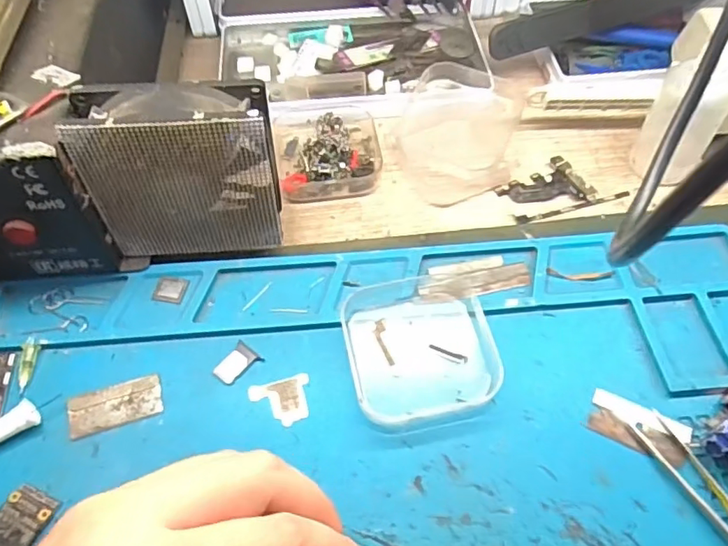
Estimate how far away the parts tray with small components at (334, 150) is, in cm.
32.2
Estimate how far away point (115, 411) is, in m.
0.236
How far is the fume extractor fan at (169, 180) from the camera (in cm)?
25.3
